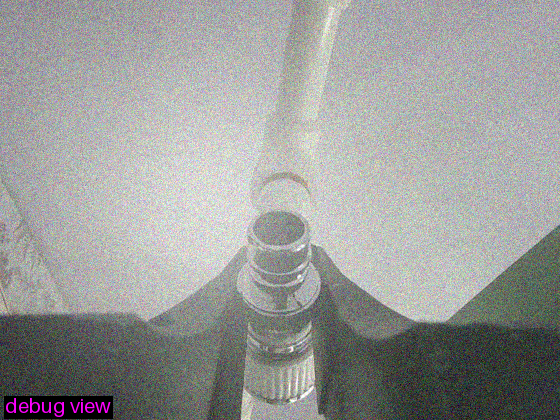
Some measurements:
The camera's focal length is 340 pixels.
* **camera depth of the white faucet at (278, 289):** 101 millimeters
